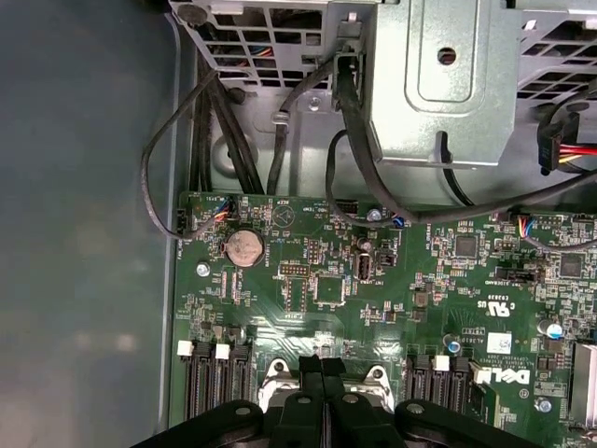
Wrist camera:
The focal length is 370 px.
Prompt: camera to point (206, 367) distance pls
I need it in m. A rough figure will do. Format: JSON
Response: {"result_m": 0.21}

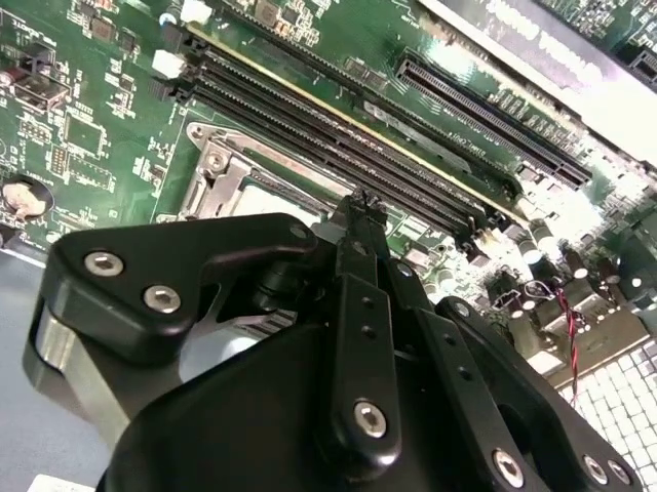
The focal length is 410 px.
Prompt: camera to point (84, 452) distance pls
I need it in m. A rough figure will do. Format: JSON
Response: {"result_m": 0.18}

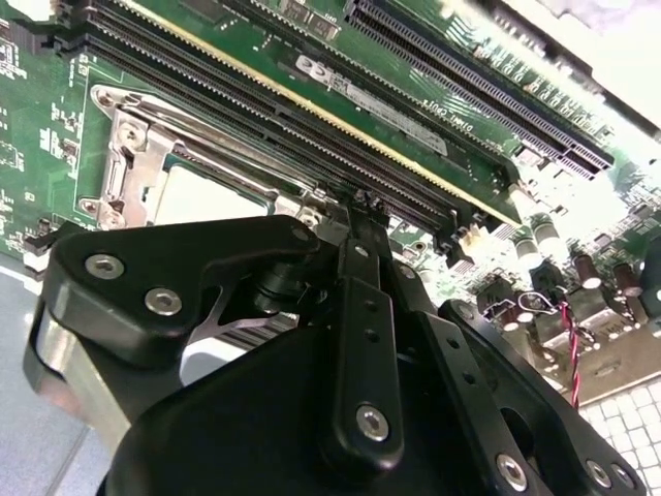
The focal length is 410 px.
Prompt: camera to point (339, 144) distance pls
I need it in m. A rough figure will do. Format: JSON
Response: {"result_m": 0.13}

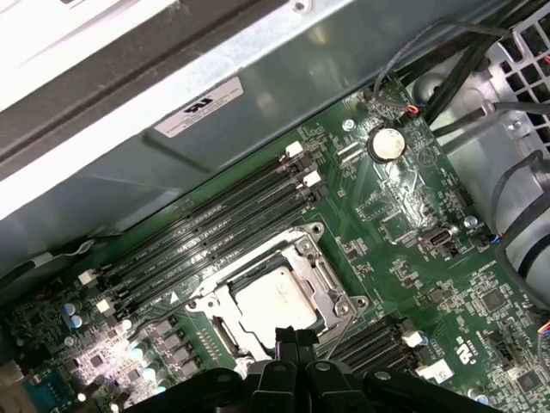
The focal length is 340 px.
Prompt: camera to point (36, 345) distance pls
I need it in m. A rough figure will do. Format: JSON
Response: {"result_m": 0.22}

